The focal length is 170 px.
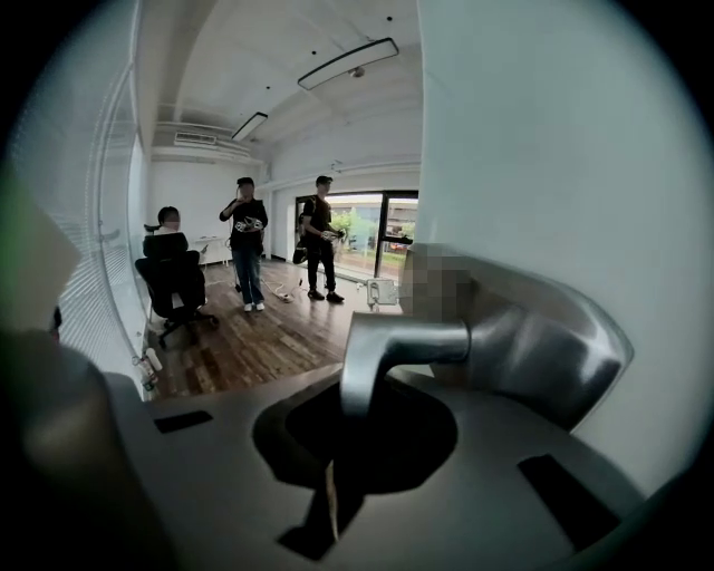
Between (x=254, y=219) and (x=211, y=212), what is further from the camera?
(x=211, y=212)

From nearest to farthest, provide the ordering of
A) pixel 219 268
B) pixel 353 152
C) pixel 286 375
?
1. pixel 286 375
2. pixel 353 152
3. pixel 219 268

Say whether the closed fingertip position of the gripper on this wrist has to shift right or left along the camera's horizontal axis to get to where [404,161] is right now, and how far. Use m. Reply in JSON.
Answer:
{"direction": "right", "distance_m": 0.687}

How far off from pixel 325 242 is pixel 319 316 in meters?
0.977

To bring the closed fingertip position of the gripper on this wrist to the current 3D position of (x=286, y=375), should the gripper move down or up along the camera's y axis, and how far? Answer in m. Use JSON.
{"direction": "down", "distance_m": 0.661}

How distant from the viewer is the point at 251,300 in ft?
6.524

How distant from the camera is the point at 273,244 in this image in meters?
4.838

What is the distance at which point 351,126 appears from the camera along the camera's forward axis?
2.473m

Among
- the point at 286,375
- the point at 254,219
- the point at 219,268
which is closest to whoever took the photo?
the point at 286,375

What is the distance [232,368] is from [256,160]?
5.180m

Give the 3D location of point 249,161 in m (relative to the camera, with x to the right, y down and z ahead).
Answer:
(-3.016, -3.371, 3.601)

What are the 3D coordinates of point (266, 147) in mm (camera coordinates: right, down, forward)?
(-2603, -3825, 3674)

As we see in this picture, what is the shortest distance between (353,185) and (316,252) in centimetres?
182.3

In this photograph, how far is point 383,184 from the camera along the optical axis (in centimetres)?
275.7

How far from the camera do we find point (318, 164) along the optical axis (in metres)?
3.122

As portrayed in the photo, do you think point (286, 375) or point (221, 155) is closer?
point (286, 375)

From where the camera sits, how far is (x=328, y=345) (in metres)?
1.530

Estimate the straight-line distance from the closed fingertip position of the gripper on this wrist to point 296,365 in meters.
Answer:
1.386

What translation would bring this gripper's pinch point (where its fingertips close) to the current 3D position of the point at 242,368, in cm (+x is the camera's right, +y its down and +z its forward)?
(-91.6, 64.6, 100.1)

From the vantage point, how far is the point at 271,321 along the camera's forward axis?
1.795m

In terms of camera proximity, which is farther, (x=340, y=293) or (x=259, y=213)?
(x=340, y=293)

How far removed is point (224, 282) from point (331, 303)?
2.259 metres

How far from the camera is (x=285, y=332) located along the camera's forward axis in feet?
5.362

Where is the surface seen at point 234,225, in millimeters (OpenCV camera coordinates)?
(-1367, -625, 1579)

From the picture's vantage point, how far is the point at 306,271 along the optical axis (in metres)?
3.858

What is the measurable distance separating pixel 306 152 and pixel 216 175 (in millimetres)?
2635

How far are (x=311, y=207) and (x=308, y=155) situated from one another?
90.95 inches
